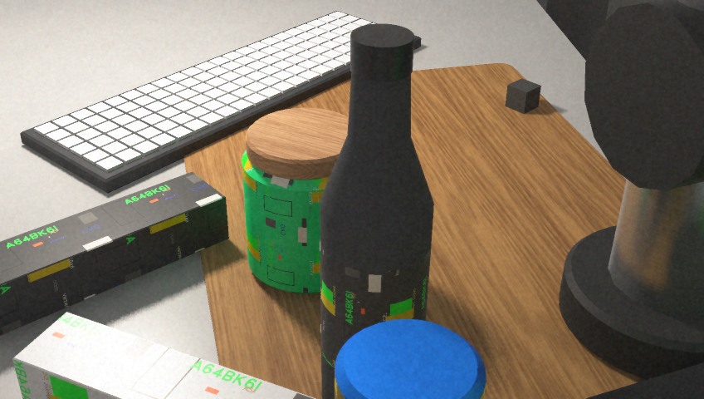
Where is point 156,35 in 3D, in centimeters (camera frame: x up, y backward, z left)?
(19.4, -102.6, 23.2)

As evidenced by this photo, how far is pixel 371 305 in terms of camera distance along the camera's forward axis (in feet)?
1.49

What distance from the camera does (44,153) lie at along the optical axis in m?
0.77

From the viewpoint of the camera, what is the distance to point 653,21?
0.46m

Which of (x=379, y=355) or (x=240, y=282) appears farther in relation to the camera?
(x=240, y=282)

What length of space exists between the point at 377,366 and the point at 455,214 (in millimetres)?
340

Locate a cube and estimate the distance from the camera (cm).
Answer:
(523, 96), 84.7 cm

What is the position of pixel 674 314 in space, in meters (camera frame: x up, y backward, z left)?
(-0.072, -0.542, -0.202)

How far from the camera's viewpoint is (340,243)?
1.446 feet

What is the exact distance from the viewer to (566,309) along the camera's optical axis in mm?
577

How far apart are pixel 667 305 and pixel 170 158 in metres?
0.43

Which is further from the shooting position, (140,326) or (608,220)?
(608,220)

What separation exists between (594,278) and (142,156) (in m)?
0.40

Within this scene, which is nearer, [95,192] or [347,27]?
[95,192]

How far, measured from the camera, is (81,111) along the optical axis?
81.6 cm

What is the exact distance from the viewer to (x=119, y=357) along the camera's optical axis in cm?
50.1

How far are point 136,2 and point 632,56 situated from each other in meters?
0.79

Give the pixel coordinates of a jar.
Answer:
(289, 193)

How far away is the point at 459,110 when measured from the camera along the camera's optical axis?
2.824ft
